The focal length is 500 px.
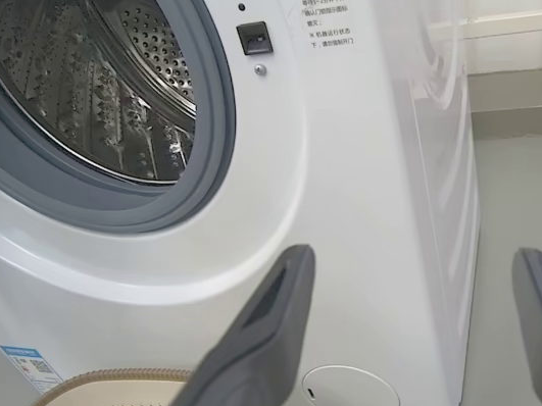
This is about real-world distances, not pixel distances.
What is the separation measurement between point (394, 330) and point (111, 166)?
376 mm

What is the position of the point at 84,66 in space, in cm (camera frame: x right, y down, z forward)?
(-20.9, -15.9, 63.6)

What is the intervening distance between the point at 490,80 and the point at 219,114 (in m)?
0.943

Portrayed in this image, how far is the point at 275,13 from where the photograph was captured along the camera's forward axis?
35.0 cm

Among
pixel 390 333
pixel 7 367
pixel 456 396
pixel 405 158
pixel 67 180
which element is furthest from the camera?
pixel 7 367

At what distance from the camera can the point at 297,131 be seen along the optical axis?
0.398 metres

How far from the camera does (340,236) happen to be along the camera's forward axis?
1.380ft

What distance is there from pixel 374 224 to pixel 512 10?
847mm

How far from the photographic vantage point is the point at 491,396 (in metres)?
0.562

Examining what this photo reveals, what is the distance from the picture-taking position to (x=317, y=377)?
54.8 centimetres

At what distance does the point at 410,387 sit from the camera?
0.505 metres

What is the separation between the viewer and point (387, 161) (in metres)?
0.362

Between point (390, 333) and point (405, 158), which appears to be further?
point (390, 333)

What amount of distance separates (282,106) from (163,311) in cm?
28.5

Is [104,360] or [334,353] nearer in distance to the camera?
[334,353]

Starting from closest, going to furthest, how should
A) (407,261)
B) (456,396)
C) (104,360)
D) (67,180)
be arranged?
1. (407,261)
2. (456,396)
3. (67,180)
4. (104,360)

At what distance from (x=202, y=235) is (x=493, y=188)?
0.625m

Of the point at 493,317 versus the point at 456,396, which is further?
the point at 493,317

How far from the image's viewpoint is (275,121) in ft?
1.328

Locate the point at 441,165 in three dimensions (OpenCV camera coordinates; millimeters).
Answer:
(166, -36, 467)

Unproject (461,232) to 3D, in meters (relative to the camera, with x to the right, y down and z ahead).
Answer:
(0.234, 0.037, 0.586)

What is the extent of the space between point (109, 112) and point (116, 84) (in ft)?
0.115

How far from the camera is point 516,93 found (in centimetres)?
103.3
